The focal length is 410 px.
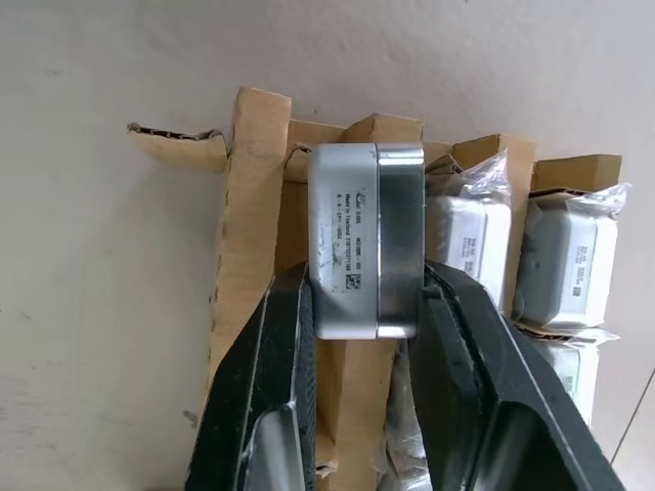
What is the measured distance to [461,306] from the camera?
0.230ft

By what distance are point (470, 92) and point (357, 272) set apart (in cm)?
12.0

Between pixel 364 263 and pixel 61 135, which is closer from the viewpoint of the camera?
pixel 364 263

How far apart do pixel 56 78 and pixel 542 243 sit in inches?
6.61

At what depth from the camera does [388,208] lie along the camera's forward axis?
82 mm

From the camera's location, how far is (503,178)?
11.8 centimetres

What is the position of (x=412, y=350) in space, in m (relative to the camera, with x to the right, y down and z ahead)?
(0.019, 0.022, 0.086)

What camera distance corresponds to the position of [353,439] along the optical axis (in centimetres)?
13.1

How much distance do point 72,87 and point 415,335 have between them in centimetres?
13.4

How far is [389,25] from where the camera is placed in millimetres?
154

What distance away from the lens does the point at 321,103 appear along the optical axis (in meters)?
0.15

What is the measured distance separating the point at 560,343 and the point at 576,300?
0.01m

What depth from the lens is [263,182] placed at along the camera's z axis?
0.369 feet

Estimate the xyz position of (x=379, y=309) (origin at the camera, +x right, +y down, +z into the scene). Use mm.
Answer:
(12, 13, 84)

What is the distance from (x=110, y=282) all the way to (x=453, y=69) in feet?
0.52

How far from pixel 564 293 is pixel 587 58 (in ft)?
0.39

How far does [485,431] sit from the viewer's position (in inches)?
2.32

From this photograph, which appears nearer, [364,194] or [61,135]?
[364,194]

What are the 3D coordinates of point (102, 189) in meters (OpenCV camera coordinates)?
(-0.077, -0.020, 0.141)

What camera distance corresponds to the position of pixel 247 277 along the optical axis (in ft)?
0.39

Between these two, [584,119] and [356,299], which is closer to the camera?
[356,299]
